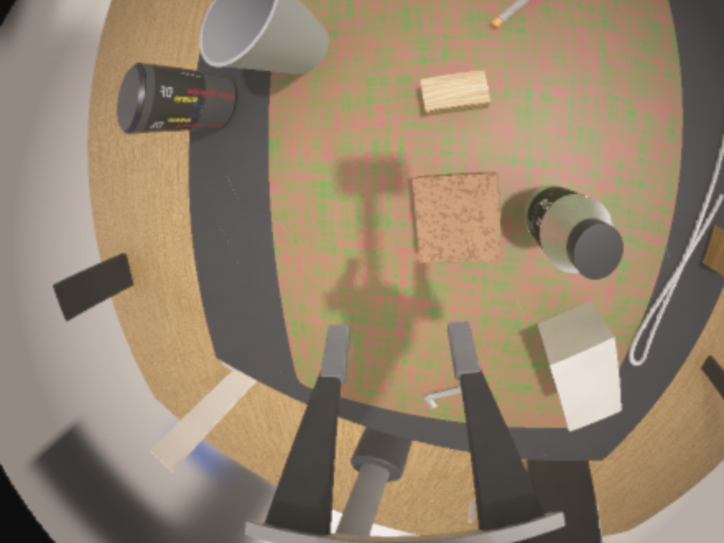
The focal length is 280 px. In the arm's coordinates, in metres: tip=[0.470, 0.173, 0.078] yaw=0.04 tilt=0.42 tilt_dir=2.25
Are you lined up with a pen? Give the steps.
Pen: at (522, 0)
Going straight down, the gripper lands at: (427, 262)
Gap right in the image ≈ 0.080 m
Gap up in the image ≈ 0.218 m
Image right, in the arm's axes = (cos(yaw), sin(yaw)) = (cos(0.04), sin(0.04)) = (0.999, 0.040)
Image up, in the arm's axes = (-sin(yaw), cos(yaw)) = (-0.040, 0.999)
Move = gap right × image right + gap up × image up = 0.080 × (0.999, 0.040) + 0.218 × (-0.040, 0.999) = (0.071, 0.221) m
Goal = tip + move = (0.470, 0.173) + (0.071, 0.221) = (0.541, 0.394) m
Distance to move = √(0.071² + 0.221²) = 0.232 m
Lined up (within 0.02 m)? 0.232 ≥ 0.02, so no
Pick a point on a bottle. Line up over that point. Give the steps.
Bottle: at (573, 231)
Going straight down, the gripper lands at: (427, 262)
Gap right in the image ≈ 0.087 m
Gap up in the image ≈ 0.045 m
Image right, in the arm's axes = (cos(yaw), sin(yaw)) = (cos(0.04), sin(0.04)) = (0.999, 0.040)
Image up, in the arm's axes = (-sin(yaw), cos(yaw)) = (-0.040, 0.999)
Move = gap right × image right + gap up × image up = 0.087 × (0.999, 0.040) + 0.045 × (-0.040, 0.999) = (0.085, 0.048) m
Goal = tip + move = (0.470, 0.173) + (0.085, 0.048) = (0.555, 0.221) m
Distance to move = √(0.085² + 0.048²) = 0.098 m
Already lined up (within 0.02 m)? 0.098 ≥ 0.02, so no
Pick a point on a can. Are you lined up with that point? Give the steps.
Can: at (173, 99)
Going straight down, the gripper lands at: (427, 262)
Gap right in the image ≈ -0.208 m
Gap up in the image ≈ 0.154 m
Image right, in the arm's axes = (cos(yaw), sin(yaw)) = (cos(0.04), sin(0.04)) = (0.999, 0.040)
Image up, in the arm's axes = (-sin(yaw), cos(yaw)) = (-0.040, 0.999)
Move = gap right × image right + gap up × image up = -0.208 × (0.999, 0.040) + 0.154 × (-0.040, 0.999) = (-0.214, 0.146) m
Goal = tip + move = (0.470, 0.173) + (-0.214, 0.146) = (0.256, 0.319) m
Distance to move = √((-0.214)² + 0.146²) = 0.259 m
Lined up (within 0.02 m)? 0.259 ≥ 0.02, so no
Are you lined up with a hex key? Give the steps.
Hex key: at (440, 394)
Going straight down, the gripper lands at: (427, 262)
Gap right in the image ≈ 0.014 m
Gap up in the image ≈ -0.169 m
Image right, in the arm's axes = (cos(yaw), sin(yaw)) = (cos(0.04), sin(0.04)) = (0.999, 0.040)
Image up, in the arm's axes = (-sin(yaw), cos(yaw)) = (-0.040, 0.999)
Move = gap right × image right + gap up × image up = 0.014 × (0.999, 0.040) + (-0.169) × (-0.040, 0.999) = (0.021, -0.168) m
Goal = tip + move = (0.470, 0.173) + (0.021, -0.168) = (0.491, 0.005) m
Distance to move = √(0.021² + (-0.168)²) = 0.169 m
Lined up (within 0.02 m)? 0.169 ≥ 0.02, so no
